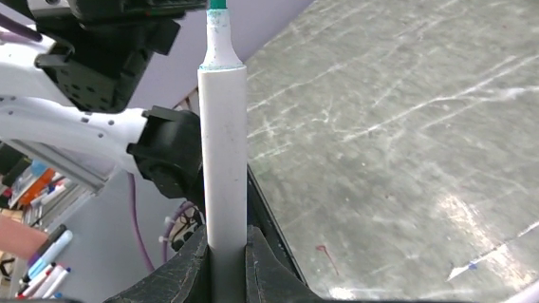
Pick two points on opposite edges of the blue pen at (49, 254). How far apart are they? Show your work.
Physical size ≈ 11.8 cm
Endpoints: (29, 277), (71, 232)
Apparent size = √((71 − 29)² + (277 − 232)²) = 62 px
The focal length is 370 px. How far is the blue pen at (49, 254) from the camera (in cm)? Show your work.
Depth = focal length × physical size / apparent size = 370 × 11.8 / 62 = 70.4 cm
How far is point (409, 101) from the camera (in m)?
0.411
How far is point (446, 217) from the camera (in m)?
0.325
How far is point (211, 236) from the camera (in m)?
0.117
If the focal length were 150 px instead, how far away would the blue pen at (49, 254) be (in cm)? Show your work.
Depth = focal length × physical size / apparent size = 150 × 11.8 / 62 = 28.5 cm
